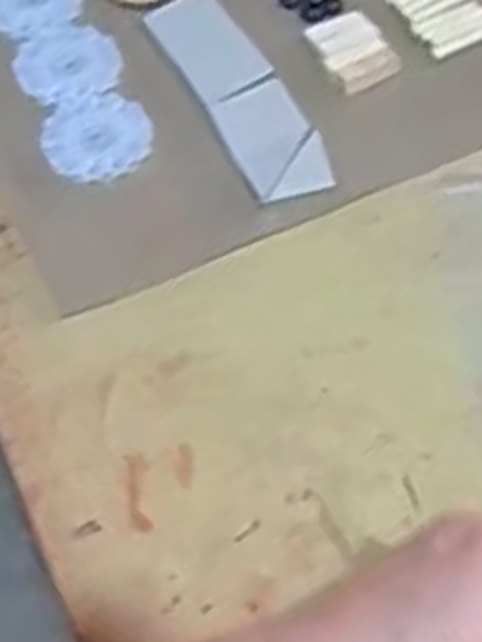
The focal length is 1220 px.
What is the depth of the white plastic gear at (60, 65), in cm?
47.2
